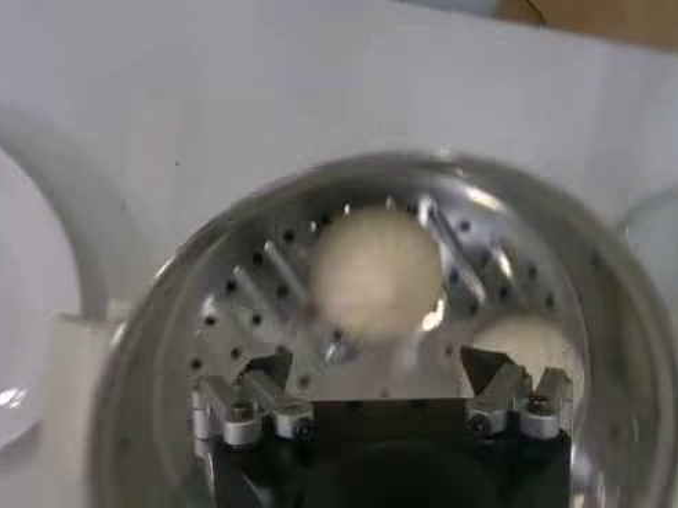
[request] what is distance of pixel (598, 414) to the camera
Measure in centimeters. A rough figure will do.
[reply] 28 centimeters
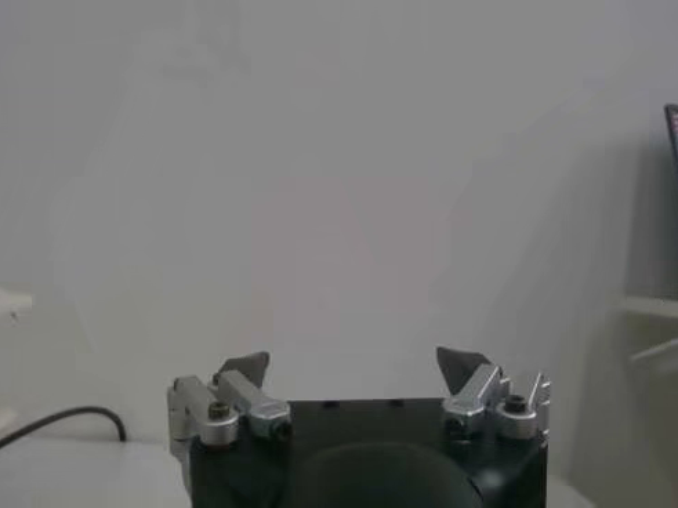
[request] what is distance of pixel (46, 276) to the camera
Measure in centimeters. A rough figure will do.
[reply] 51 centimeters
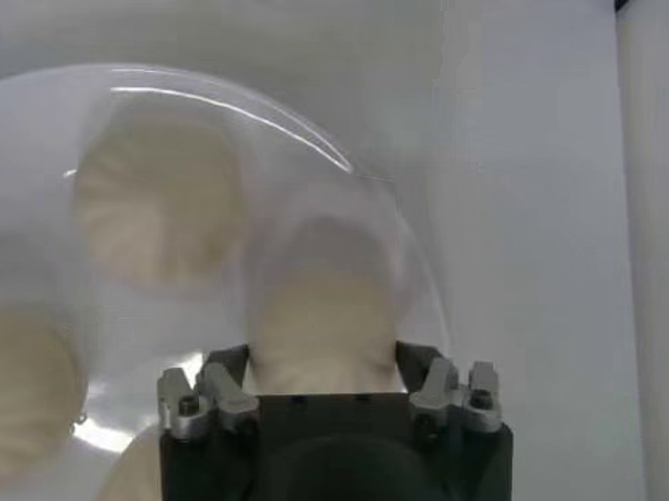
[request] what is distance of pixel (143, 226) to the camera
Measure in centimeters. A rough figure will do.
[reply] 22 centimeters
